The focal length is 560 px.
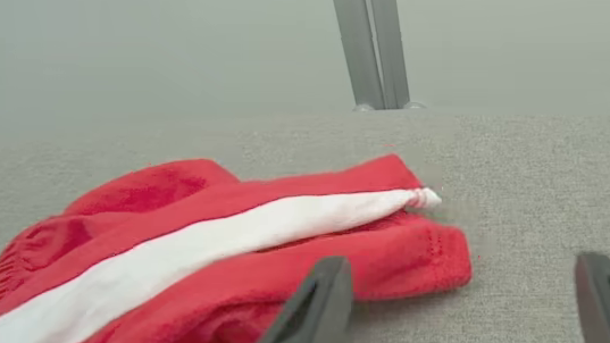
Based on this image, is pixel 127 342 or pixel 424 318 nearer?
pixel 127 342

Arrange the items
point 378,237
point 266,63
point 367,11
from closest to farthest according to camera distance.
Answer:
1. point 378,237
2. point 367,11
3. point 266,63

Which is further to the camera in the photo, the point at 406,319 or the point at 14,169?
the point at 14,169

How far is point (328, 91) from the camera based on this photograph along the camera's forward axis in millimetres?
775

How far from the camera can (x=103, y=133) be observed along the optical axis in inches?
19.91

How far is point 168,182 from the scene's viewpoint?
30.4 centimetres

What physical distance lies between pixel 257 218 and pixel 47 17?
712 millimetres

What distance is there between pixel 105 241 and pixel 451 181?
0.18m

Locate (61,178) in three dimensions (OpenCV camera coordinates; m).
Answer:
(-0.165, 0.007, 0.436)

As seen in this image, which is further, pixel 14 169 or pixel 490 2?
pixel 490 2

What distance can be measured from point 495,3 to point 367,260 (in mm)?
523

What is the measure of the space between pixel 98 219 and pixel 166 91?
1.947ft

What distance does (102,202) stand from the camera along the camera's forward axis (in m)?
0.30

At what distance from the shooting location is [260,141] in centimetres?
42.6

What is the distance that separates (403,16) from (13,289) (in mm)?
544

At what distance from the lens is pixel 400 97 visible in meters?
0.75

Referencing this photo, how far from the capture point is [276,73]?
783mm

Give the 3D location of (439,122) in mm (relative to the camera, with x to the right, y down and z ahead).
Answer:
(96, -36, 402)

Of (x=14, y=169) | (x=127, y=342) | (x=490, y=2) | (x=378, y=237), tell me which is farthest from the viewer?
(x=490, y=2)

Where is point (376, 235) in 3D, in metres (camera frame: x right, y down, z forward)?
(0.029, 0.026, 0.227)

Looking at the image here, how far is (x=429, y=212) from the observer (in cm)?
30.0

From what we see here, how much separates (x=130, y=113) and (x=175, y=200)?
622 millimetres

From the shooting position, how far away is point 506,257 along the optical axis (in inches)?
10.05
